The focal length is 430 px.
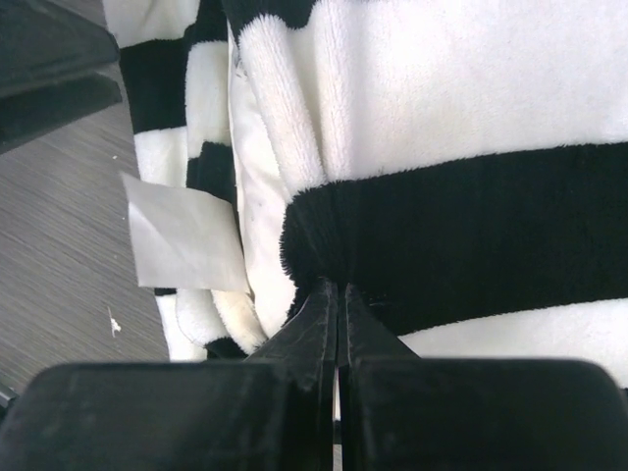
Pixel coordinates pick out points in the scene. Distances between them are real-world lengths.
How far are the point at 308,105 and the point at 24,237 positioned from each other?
30.9 cm

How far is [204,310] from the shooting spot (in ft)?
0.725

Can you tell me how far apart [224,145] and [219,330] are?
4.14 inches

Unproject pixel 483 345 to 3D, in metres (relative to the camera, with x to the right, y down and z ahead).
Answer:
(0.070, 0.045, 0.169)

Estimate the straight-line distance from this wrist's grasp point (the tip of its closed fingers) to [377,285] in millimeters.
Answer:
22

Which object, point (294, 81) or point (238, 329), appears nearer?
point (294, 81)

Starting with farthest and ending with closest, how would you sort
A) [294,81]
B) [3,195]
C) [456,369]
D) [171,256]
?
[3,195] > [171,256] > [294,81] > [456,369]

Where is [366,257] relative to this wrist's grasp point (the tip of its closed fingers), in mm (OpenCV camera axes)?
(11, -11, 12)

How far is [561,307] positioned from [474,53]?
106 mm

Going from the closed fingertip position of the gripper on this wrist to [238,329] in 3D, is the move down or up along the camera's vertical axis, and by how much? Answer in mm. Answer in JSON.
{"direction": "down", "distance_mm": 26}

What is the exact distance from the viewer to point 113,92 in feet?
0.815

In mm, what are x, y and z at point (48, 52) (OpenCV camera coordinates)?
(-96, -67, 162)

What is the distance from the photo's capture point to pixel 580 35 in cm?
14.7

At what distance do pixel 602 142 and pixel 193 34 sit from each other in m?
0.233

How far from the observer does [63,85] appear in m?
0.236

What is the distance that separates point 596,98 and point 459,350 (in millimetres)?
111

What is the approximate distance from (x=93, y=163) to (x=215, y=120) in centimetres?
13.1

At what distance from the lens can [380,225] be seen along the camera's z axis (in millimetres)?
161

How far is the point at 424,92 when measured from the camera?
15.6 cm

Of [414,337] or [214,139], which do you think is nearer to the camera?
[414,337]

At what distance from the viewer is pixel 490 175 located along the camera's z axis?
0.530ft

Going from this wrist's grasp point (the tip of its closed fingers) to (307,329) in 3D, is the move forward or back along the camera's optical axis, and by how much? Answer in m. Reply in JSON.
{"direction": "back", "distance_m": 0.051}

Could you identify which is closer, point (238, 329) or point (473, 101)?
point (473, 101)

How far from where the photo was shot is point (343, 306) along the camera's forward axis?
0.380 ft

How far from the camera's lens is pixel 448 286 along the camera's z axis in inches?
6.57

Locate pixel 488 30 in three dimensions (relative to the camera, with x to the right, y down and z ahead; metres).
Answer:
(0.064, -0.075, 0.152)

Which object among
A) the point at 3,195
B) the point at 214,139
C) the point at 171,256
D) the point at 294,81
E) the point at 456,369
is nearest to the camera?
the point at 456,369
